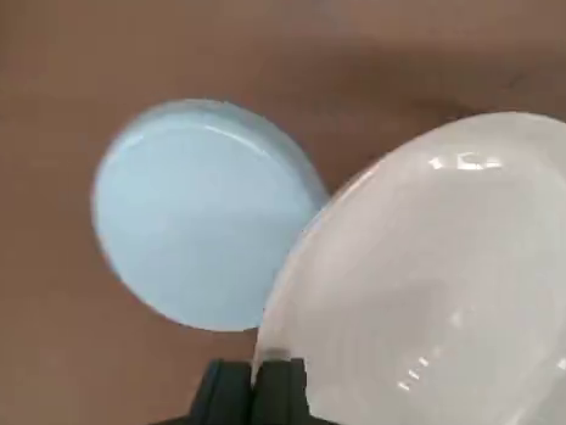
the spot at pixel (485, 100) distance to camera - 28 centimetres
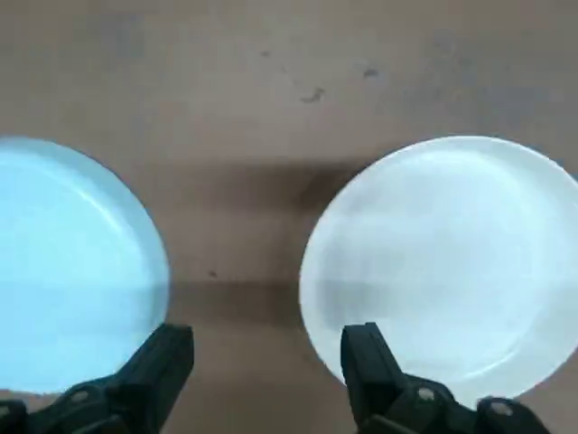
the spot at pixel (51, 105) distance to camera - 22 centimetres
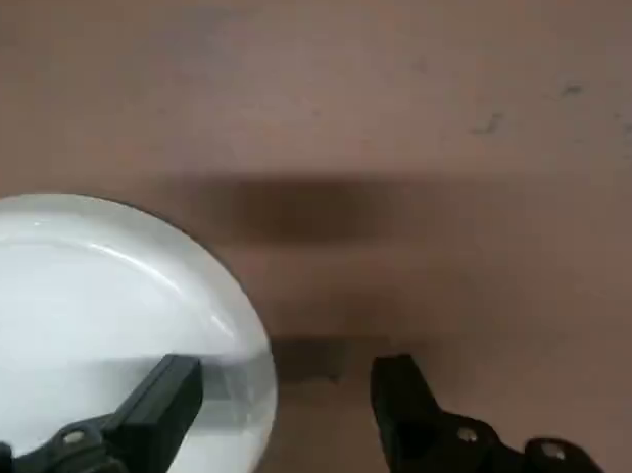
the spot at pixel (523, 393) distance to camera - 19 centimetres
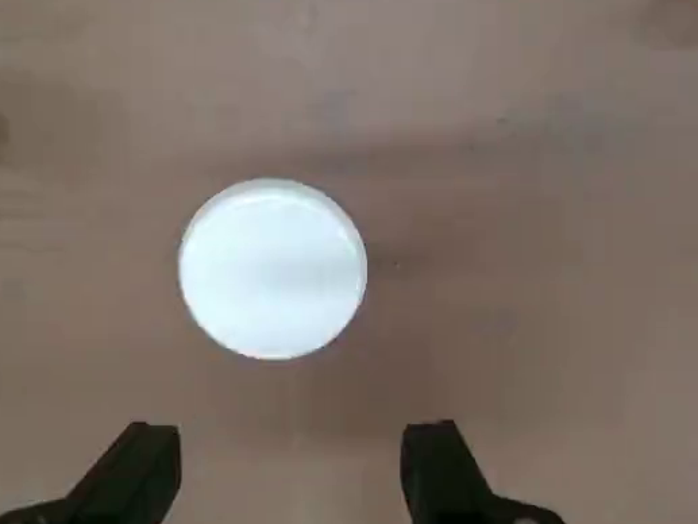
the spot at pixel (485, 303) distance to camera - 53 centimetres
